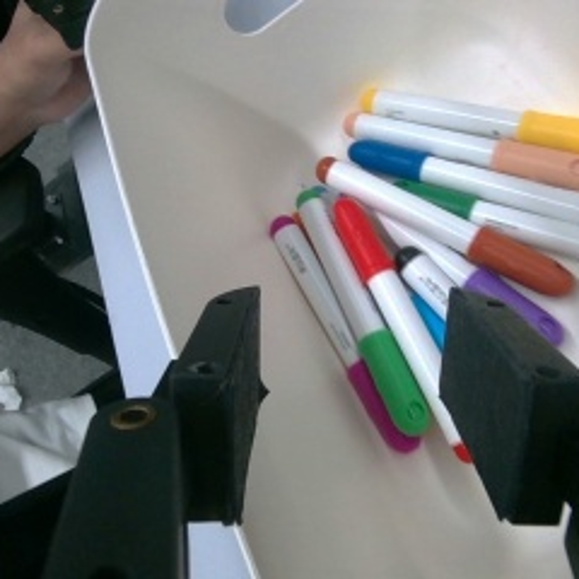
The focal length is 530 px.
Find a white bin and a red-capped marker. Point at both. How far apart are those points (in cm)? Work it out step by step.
White bin: at (225, 102), depth ~ 26.1 cm
Red-capped marker: at (490, 249), depth ~ 23.5 cm
Offset in the image plane ~ 14.4 cm
Depth offset = 26.1 - 23.5 = 2.6 cm
Total distance = sqrt(offset in the image plane**2 + depth offset**2) = sqrt(14.4**2 + 2.6**2) = 14.6 cm
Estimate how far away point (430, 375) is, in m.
0.23
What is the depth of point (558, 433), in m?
0.07
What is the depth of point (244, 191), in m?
0.26
